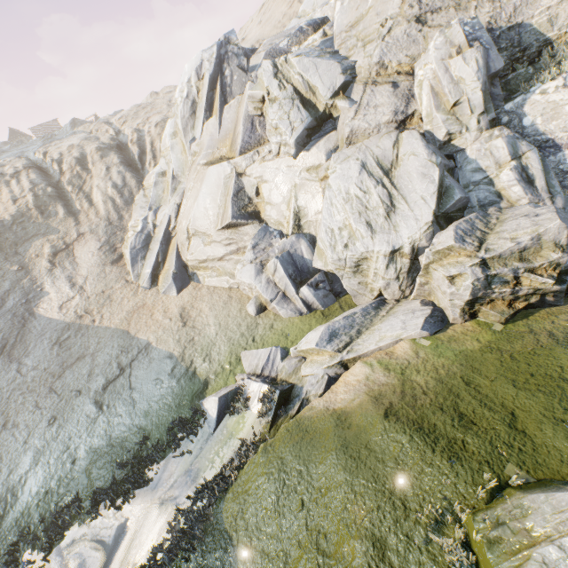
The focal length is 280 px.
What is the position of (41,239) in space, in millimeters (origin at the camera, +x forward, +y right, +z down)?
(21781, -18616, -3437)

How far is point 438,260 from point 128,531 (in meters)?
11.9

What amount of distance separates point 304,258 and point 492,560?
10.4 meters

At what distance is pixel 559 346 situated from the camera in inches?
257

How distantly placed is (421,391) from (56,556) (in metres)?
11.3

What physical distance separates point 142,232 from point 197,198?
5.45 m

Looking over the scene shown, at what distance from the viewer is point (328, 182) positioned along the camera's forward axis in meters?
12.3

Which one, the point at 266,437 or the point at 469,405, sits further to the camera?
the point at 266,437

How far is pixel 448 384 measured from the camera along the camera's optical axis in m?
6.93

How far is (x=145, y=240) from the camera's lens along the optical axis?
19.1 metres

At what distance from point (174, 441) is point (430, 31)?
60.8 ft

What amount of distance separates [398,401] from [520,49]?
13.2 m

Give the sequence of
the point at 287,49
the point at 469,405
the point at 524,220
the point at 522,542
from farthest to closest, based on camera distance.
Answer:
1. the point at 287,49
2. the point at 524,220
3. the point at 469,405
4. the point at 522,542

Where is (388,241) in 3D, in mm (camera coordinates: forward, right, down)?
(9852, 3617, -1462)

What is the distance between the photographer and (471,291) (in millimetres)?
7703

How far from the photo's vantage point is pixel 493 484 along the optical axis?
466 cm

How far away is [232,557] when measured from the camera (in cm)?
618

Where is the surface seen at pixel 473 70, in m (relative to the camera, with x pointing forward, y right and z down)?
(9.52, 6.35, -7.16)

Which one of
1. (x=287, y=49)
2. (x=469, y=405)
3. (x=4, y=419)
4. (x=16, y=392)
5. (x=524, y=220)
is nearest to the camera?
(x=469, y=405)

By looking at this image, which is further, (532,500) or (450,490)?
(450,490)

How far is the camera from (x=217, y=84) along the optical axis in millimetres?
18172

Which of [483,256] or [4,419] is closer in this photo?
[483,256]

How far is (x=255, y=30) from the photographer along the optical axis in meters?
45.0
